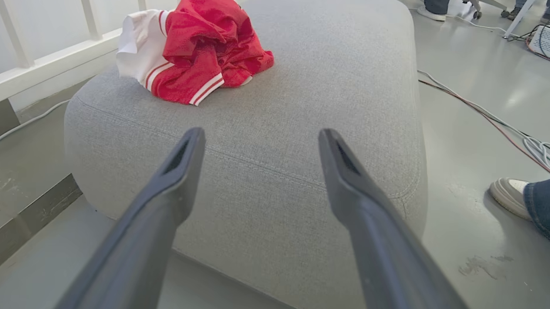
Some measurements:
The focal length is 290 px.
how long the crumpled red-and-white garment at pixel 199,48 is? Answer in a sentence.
Physically, the crumpled red-and-white garment at pixel 199,48 is about 19.2 cm in length.
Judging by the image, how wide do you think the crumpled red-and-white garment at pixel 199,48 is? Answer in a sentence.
The crumpled red-and-white garment at pixel 199,48 measures 11.2 cm across.
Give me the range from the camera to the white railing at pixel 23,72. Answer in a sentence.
The range from the camera to the white railing at pixel 23,72 is 60.8 cm.
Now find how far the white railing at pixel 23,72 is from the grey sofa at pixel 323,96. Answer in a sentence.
The white railing at pixel 23,72 lies at a distance from the grey sofa at pixel 323,96 of about 63.4 cm.
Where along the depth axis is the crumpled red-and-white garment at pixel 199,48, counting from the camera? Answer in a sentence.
The estimated depth of the crumpled red-and-white garment at pixel 199,48 from the camera is 37.6 cm.
